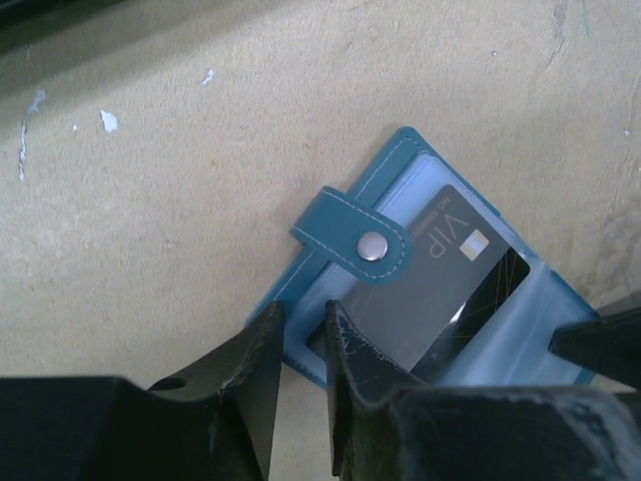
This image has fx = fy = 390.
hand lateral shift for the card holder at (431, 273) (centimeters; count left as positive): -5.1
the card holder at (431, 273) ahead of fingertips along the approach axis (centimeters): 1.5
